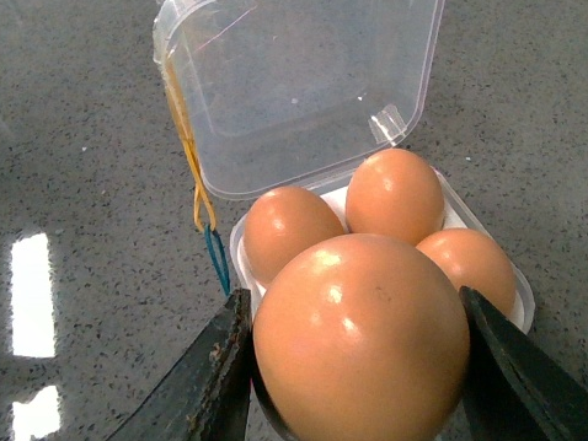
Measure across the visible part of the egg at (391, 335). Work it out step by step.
True span ~ 3.7 cm
Endpoints: (270, 396), (459, 302)
Apparent span = sqrt((459 - 270)**2 + (396 - 302)**2) = 211 px
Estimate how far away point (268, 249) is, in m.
0.179
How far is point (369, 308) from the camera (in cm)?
8.0
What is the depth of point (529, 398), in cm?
7.0
